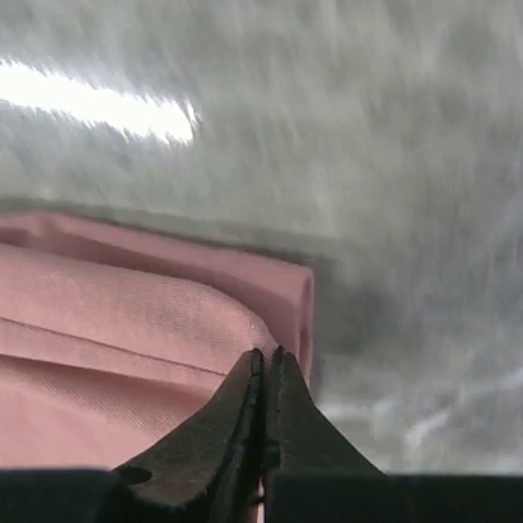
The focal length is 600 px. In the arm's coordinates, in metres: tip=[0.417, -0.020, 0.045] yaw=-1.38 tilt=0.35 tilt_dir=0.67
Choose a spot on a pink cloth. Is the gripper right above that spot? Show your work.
Pink cloth: pixel (17, 339)
Going straight down, the gripper lands at: (282, 322)
Gap right in the image: about -0.080 m
Gap up in the image: about -0.011 m
Image right, in the arm's axes = (cos(yaw), sin(yaw)) = (cos(-1.38), sin(-1.38)) = (0.190, -0.982)
Image up, in the arm's axes = (-sin(yaw), cos(yaw)) = (0.982, 0.190)
Move = gap right * image right + gap up * image up = -0.080 * (0.190, -0.982) + (-0.011) * (0.982, 0.190) = (-0.026, 0.076) m
New position = tip + move = (0.417, -0.020) + (-0.026, 0.076) = (0.391, 0.056) m
Distance to move = sqrt((-0.026)^2 + 0.076^2) = 0.080 m
Lined up (within 0.02 m)? 0.080 >= 0.02, so no
